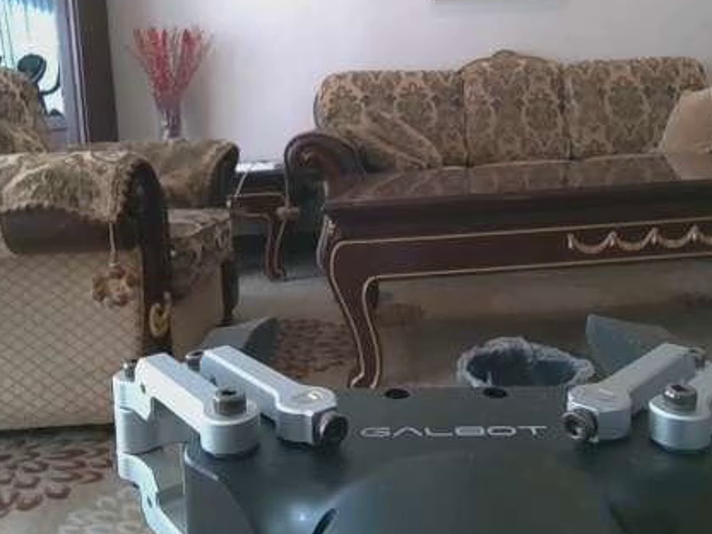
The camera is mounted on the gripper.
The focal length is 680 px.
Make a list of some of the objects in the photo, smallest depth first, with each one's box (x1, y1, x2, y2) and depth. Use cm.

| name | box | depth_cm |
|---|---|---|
| wooden side table | [228, 161, 298, 281] | 293.9 |
| beige throw pillow | [341, 110, 443, 171] | 298.1 |
| floral patterned sofa | [284, 51, 709, 180] | 347.0 |
| red flower vase | [159, 103, 181, 140] | 352.3 |

